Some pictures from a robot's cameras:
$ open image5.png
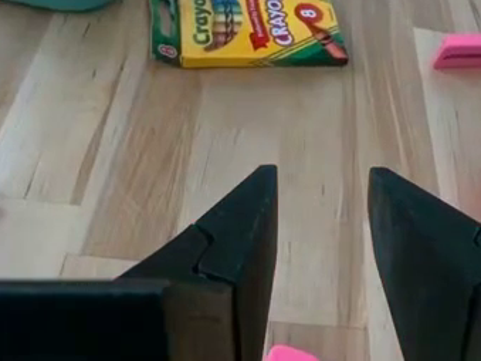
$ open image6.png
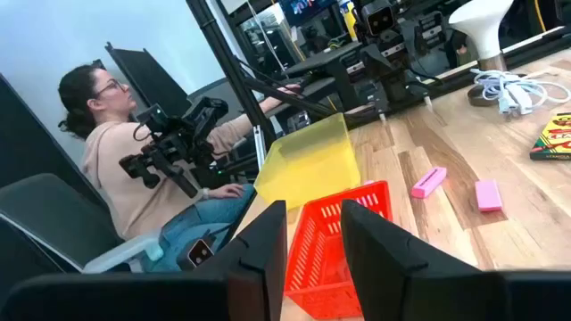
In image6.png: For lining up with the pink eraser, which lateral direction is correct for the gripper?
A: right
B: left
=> A
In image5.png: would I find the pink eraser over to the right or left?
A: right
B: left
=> A
